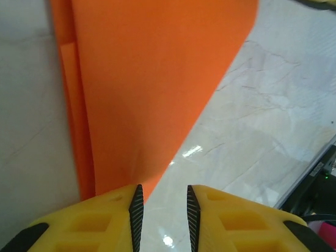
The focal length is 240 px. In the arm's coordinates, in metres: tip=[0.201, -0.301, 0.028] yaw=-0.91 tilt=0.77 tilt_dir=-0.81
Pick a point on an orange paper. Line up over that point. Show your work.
Orange paper: pixel (154, 68)
Spot straight below the gripper: (145, 183)
Offset right in the picture ≈ 0.005 m
Offset up in the picture ≈ 0.048 m
Picture right, in the arm's axes = (cos(yaw), sin(yaw)) = (cos(-0.91), sin(-0.91)) = (0.614, -0.790)
Picture up, in the arm's axes = (-sin(yaw), cos(yaw)) = (0.790, 0.614)
Move = offset right × picture right + offset up × picture up = 0.005 × (0.614, -0.790) + 0.048 × (0.790, 0.614) = (0.041, 0.026) m
Goal = tip + move = (0.201, -0.301) + (0.041, 0.026) = (0.242, -0.275) m
Length of the move = √(0.041² + 0.026²) = 0.049 m
Lined up before the move (within 0.02 m)? 0.049 ≥ 0.02, so no
